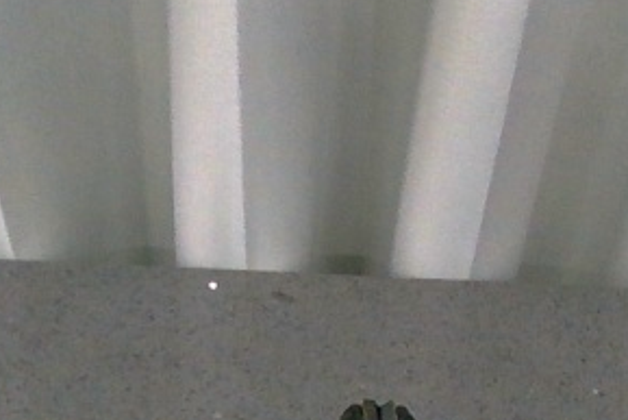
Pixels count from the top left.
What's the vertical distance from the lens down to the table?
The camera is at 327 mm.
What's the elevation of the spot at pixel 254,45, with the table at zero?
Its height is 161 mm.
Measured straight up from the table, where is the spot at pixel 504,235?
It's 33 mm up.
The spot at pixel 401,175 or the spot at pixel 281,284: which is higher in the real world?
The spot at pixel 401,175 is higher.
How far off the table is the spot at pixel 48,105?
It's 106 mm up.
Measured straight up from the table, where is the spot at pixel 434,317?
Its height is 0 mm.
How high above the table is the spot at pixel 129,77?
It's 111 mm up.
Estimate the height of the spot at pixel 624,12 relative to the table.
Its height is 174 mm.
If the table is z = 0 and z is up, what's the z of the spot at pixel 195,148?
Its height is 88 mm.
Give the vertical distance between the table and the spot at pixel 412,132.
It's 96 mm up.
